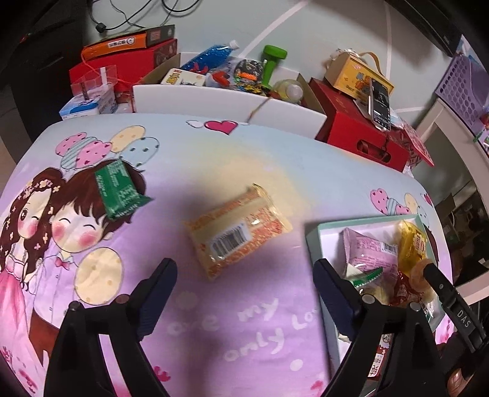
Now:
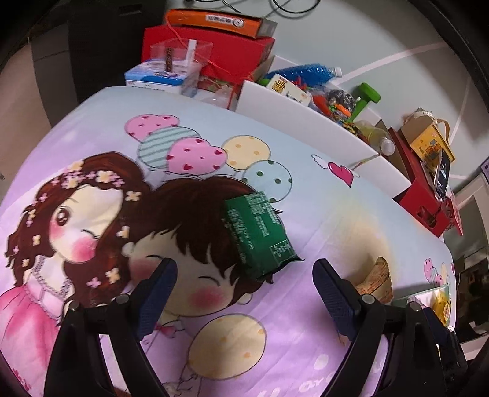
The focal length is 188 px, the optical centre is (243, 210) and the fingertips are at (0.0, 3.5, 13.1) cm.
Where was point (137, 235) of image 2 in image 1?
[56, 210]
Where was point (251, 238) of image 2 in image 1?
[106, 190]
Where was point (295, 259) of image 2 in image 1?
[142, 199]
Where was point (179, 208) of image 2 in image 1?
[78, 187]
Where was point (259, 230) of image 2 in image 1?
[112, 183]
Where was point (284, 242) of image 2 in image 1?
[128, 187]
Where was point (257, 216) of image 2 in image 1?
[112, 175]
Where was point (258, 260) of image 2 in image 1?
[108, 202]
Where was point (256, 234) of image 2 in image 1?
[109, 186]
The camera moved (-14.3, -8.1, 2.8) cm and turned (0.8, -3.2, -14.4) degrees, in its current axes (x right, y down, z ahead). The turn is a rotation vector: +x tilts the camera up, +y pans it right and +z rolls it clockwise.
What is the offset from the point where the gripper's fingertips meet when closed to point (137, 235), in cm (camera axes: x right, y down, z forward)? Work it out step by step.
In image 1: (56, 210)
Lens distortion: too large to triangulate
Estimated depth ~ 14.3 cm
Right of the camera ~ -9.2 cm
Down from the camera ~ 2.2 cm
From the fingertips = (right, down, depth) - fingertips = (-9.2, 2.2, 14.3) - (0.0, 3.5, 13.1) = (-9.2, -1.3, 1.2) cm
Between the fingers? no
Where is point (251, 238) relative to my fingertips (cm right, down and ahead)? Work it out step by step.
In image 1: (106, 190)
Lens distortion: too large to triangulate
Estimated depth ~ 15.3 cm
Right of the camera = (x - centre x) * depth / focal length = (251 - 243) * 15.3 / 188 = 0.7 cm
Down from the camera = (y - centre y) * depth / focal length = (238 - 210) * 15.3 / 188 = 2.3 cm
From the fingertips = (right, down, depth) - fingertips = (0.7, 2.3, 15.3) - (0.0, 3.5, 13.1) = (0.7, -1.2, 2.2) cm
Between the fingers? no
